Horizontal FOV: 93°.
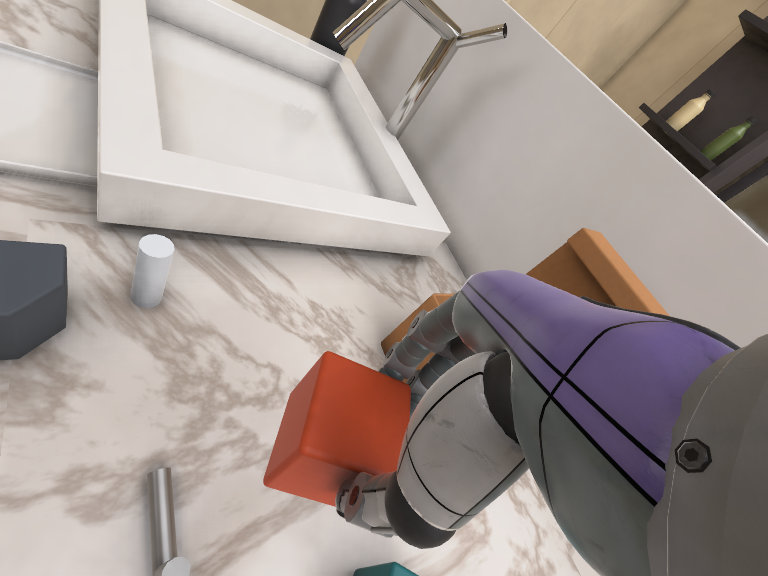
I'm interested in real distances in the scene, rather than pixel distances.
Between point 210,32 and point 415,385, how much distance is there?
594 millimetres

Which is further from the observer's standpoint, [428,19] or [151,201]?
[428,19]

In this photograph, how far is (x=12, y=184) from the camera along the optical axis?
0.272 metres

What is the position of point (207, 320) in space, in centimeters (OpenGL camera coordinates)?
(-14.1, -2.6, -29.2)

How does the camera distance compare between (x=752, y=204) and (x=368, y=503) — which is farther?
(x=752, y=204)

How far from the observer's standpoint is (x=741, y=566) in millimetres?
34

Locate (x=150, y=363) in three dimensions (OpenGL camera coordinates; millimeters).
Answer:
(-160, -52, -252)

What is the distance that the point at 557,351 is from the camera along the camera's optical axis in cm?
7.1

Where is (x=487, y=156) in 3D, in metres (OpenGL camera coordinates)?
(0.148, 0.188, -0.522)

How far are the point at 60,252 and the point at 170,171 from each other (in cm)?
9.8

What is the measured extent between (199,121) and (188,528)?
1.294 ft

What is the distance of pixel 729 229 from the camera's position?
32.4 cm

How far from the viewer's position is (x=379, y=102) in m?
0.720

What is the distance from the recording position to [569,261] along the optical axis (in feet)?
1.061

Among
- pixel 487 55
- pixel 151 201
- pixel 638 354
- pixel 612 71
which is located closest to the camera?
pixel 638 354

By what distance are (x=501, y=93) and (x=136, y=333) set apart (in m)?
0.516

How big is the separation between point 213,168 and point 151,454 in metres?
0.218

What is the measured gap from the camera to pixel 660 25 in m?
1.755

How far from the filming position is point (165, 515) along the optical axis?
0.201 m

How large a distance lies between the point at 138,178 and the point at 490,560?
1.321 ft

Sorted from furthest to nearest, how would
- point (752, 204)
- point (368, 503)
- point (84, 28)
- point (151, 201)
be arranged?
point (752, 204)
point (84, 28)
point (151, 201)
point (368, 503)

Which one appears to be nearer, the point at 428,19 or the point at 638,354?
the point at 638,354

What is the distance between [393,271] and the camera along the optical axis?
463 millimetres
